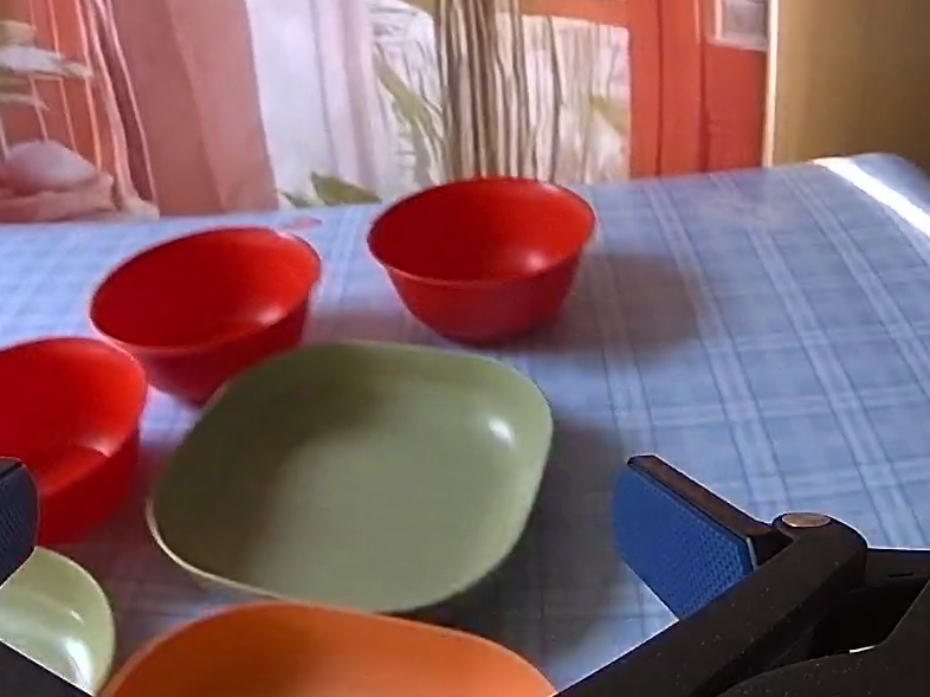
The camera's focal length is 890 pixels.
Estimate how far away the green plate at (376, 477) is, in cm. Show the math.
True span ≈ 14.6 cm
Edge pixels: (177, 448), (534, 498)
Span in pixels = √((534 − 177)² + (498 − 448)²) = 360 px
Depth = focal length × true span / span in pixels = 890 × 14.6 / 360 = 36.1 cm
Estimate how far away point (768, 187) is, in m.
0.561
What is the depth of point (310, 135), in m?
0.700
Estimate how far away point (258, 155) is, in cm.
71.8
